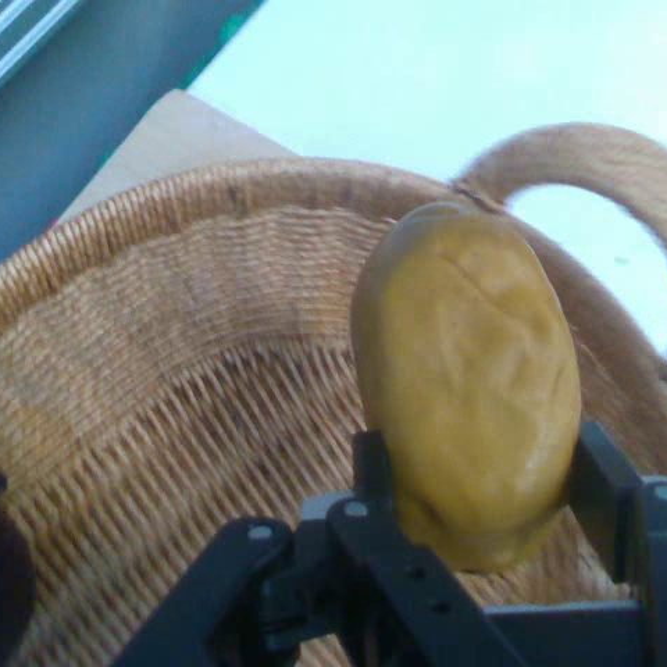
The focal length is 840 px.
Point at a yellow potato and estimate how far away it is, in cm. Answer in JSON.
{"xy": [464, 377], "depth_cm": 16.4}
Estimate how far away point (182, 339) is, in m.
0.338
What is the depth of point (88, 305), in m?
0.308
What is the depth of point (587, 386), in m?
0.306
